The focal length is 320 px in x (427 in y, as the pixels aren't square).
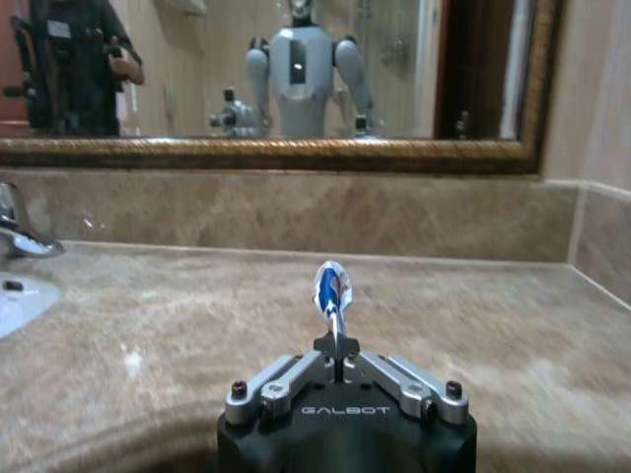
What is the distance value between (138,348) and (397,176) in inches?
19.03

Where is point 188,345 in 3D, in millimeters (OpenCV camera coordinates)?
(-169, 98, 418)

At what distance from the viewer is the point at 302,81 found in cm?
135.3

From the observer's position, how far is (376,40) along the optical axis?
273.3 cm

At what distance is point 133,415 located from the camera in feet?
1.044

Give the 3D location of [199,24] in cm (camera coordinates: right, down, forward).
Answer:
(-99.1, -138.2, 266.4)

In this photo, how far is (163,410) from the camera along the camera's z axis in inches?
12.77

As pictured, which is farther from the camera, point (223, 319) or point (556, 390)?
point (223, 319)

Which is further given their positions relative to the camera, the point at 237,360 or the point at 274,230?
the point at 274,230

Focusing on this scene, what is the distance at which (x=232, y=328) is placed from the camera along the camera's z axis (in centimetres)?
44.9

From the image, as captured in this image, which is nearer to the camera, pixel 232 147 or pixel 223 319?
pixel 223 319

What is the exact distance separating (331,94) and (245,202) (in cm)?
93.2

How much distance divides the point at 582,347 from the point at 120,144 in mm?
835

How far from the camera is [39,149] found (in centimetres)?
69.9

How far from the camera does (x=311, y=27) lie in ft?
4.055

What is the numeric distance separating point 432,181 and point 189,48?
8.832 ft

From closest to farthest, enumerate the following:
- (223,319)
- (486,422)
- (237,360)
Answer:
(486,422) < (237,360) < (223,319)

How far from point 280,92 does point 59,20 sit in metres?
1.015

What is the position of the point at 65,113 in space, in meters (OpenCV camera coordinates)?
(-1.151, -0.449, 1.453)

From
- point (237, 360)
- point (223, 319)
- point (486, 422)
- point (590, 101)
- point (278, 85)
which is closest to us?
point (486, 422)

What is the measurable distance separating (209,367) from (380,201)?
39.8cm

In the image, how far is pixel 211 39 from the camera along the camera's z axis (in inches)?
105.22

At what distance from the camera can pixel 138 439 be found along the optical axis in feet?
1.002
